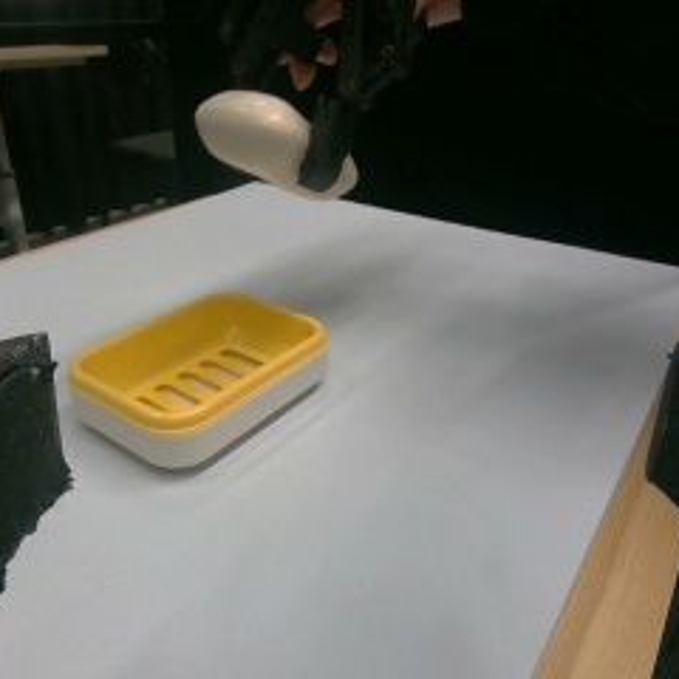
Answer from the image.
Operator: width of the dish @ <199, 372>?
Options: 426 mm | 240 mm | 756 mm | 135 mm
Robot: 135 mm
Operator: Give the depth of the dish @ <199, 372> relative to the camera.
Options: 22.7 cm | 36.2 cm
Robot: 36.2 cm
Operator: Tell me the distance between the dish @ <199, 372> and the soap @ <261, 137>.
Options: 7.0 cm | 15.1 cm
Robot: 15.1 cm
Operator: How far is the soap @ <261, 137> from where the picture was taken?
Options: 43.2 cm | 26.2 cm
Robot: 26.2 cm
